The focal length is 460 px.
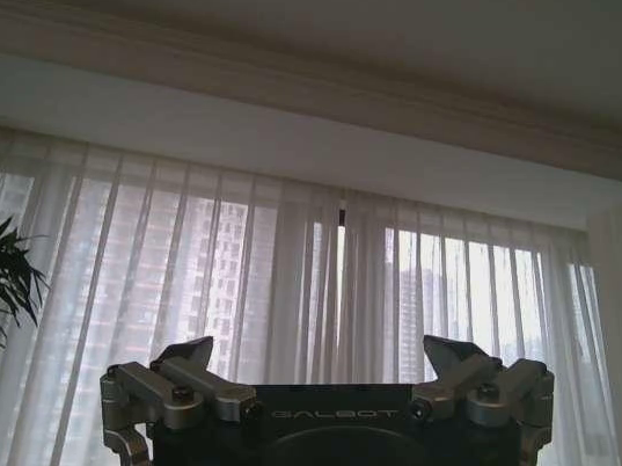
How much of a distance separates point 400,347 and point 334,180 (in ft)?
3.335

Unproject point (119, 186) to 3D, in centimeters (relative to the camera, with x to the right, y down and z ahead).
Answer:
(-102.5, -25.3, 241.8)

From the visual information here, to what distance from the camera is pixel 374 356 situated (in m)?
2.552

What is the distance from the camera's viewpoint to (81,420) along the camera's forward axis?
204.8 centimetres

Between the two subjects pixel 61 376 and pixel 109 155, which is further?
pixel 109 155

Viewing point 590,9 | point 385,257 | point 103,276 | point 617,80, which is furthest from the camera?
point 385,257

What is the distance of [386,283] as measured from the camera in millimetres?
2711

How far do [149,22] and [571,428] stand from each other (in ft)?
10.185

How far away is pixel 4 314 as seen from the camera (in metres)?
2.060

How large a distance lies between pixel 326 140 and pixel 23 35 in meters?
1.224

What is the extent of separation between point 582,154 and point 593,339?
4.649 ft

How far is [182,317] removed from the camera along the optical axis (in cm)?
230.7

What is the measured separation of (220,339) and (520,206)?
180.9cm

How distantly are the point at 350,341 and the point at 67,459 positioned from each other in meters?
1.476

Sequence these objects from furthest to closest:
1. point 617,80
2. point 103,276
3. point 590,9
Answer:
point 103,276 > point 617,80 > point 590,9

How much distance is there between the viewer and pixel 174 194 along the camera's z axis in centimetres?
248.6

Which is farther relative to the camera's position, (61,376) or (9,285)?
(61,376)

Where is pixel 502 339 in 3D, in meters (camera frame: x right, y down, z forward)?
(1.155, 0.641, 2.788)

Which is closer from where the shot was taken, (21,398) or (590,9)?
(590,9)

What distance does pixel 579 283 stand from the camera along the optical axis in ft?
10.041

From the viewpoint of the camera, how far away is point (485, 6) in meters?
1.573

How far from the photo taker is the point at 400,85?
1960 mm

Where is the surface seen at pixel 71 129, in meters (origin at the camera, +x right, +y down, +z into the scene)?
(-1.144, -0.496, 2.143)
